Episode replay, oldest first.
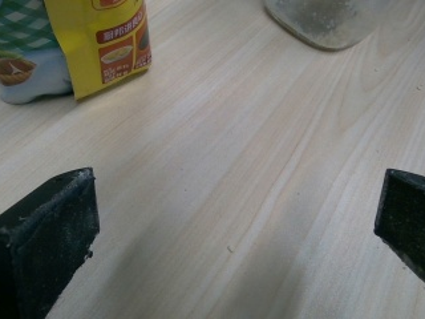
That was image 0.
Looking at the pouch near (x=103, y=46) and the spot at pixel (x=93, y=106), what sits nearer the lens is the pouch near (x=103, y=46).
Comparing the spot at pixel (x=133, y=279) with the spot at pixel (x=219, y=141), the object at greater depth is the spot at pixel (x=219, y=141).
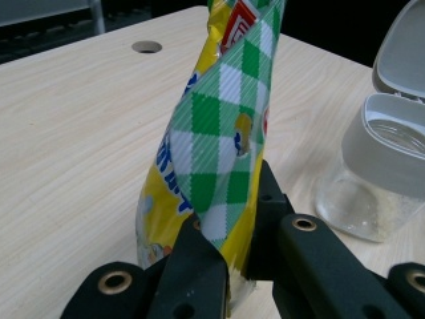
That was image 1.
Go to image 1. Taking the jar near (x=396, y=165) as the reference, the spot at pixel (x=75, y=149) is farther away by 10.2 cm.
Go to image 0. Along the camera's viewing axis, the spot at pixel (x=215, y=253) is 11.7 cm out.
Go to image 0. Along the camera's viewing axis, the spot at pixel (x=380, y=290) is 11.7 cm out.
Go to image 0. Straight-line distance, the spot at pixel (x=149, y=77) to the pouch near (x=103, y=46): 4.5 cm.
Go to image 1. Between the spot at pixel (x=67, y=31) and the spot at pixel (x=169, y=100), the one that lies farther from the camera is the spot at pixel (x=67, y=31).
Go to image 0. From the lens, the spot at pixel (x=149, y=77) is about 16.2 cm away.
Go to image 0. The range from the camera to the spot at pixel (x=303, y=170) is 14.2 cm.
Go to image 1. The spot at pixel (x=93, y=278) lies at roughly 5.8 cm from the camera.
